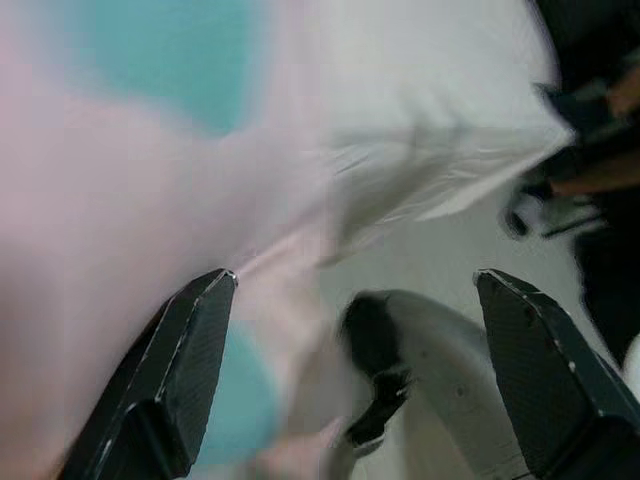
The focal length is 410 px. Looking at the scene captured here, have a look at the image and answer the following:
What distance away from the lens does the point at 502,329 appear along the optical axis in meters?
0.095

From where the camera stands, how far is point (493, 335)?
100 millimetres

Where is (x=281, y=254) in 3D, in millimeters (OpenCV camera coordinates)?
(-13, 5, 132)

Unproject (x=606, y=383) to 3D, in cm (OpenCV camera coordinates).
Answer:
(4.8, 2.4, 6.8)

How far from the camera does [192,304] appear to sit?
0.082 m

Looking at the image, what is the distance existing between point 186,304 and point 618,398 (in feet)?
0.255

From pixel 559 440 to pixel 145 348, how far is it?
74 millimetres

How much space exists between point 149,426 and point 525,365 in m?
0.073

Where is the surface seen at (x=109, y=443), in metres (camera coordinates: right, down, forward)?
(-0.031, 0.030, 0.060)

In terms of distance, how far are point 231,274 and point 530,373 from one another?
0.065m

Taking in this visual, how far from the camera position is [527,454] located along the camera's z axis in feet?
0.254

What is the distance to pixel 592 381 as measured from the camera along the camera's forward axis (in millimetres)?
70

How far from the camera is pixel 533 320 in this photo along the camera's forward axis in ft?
0.272

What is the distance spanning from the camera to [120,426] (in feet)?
0.204

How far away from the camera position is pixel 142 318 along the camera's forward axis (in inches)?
3.40

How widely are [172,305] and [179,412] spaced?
0.020 metres

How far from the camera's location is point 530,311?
8.4 centimetres

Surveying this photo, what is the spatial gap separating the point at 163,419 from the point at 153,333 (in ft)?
0.050
